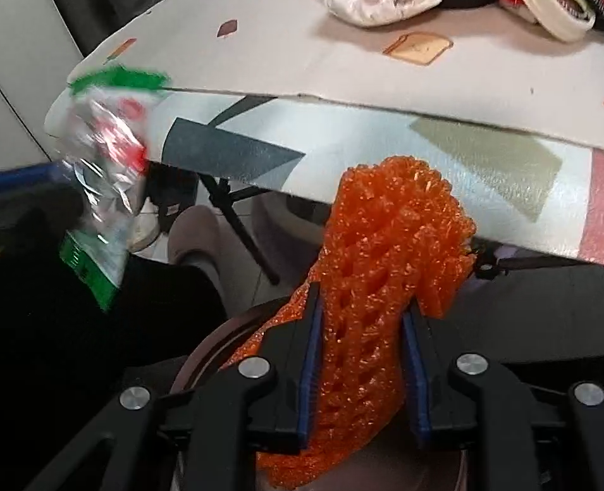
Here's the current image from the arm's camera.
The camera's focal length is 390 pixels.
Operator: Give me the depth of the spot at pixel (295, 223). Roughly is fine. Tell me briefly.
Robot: It's roughly 553 mm from the lens.
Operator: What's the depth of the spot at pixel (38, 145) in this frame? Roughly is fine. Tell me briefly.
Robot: Its depth is about 789 mm.
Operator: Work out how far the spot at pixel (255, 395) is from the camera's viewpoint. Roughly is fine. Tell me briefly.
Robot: 77 mm from the camera.
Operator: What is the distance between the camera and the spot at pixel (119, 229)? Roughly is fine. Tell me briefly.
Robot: Close to 134 mm.
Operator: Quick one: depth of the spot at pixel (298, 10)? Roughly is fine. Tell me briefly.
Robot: Looks like 324 mm.
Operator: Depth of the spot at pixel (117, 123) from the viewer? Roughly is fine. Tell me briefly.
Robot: 125 mm.
